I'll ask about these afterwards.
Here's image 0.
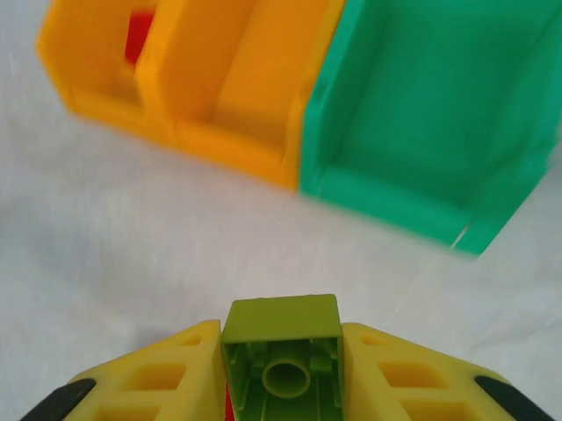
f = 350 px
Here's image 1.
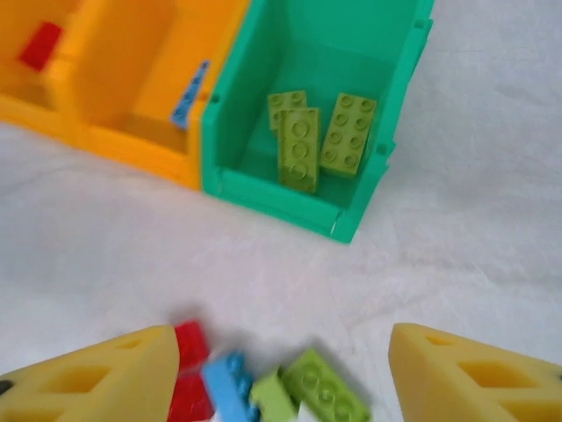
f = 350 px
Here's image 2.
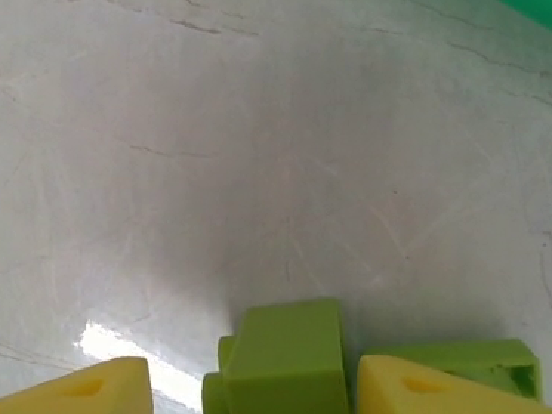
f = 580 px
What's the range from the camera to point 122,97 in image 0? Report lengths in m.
0.341 meters
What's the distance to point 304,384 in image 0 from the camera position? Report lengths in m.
0.091 meters
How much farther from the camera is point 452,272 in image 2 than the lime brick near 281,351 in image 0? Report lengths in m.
0.033 meters
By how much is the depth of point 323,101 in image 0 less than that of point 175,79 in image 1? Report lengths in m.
0.131 meters
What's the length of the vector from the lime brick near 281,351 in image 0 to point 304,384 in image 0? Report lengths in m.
0.012 meters
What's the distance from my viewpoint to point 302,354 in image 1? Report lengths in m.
0.266 meters
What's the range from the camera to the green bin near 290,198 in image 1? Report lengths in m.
0.245 meters
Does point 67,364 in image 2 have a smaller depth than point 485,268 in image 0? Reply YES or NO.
YES
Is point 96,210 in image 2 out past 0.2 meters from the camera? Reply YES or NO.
NO
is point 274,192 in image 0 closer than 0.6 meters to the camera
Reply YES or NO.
YES
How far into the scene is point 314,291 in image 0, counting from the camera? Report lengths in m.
0.263 meters
